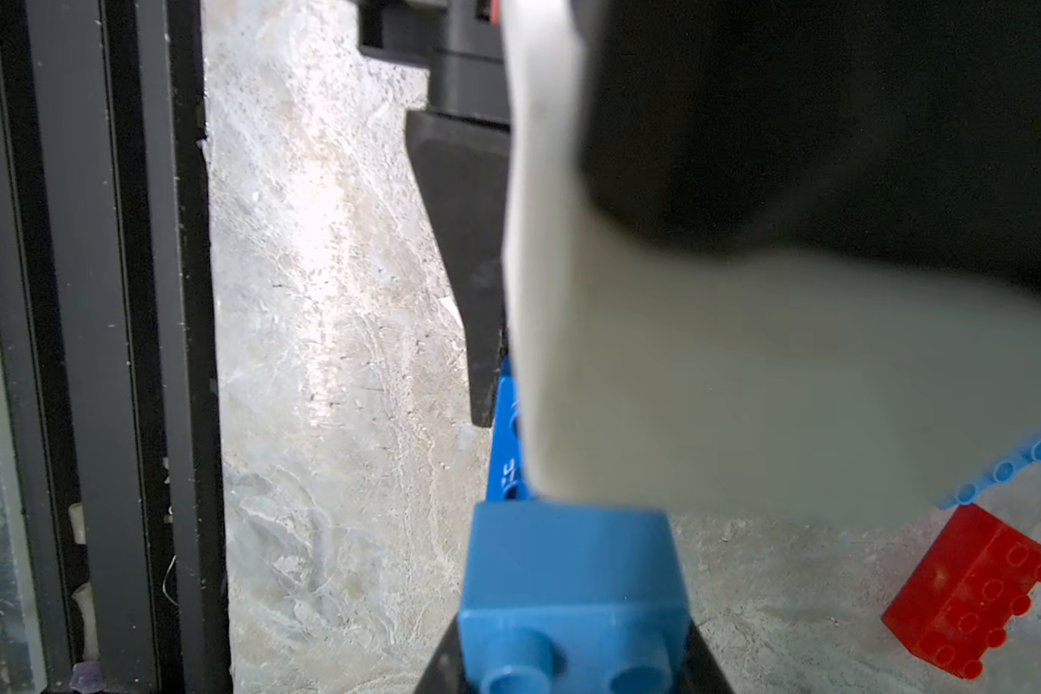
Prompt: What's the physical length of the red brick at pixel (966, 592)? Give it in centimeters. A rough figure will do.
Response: 6 cm

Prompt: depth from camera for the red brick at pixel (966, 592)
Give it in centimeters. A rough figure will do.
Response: 21 cm

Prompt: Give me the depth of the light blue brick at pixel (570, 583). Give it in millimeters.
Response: 76 mm

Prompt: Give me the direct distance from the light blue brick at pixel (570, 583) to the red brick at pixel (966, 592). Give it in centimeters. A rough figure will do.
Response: 22 cm

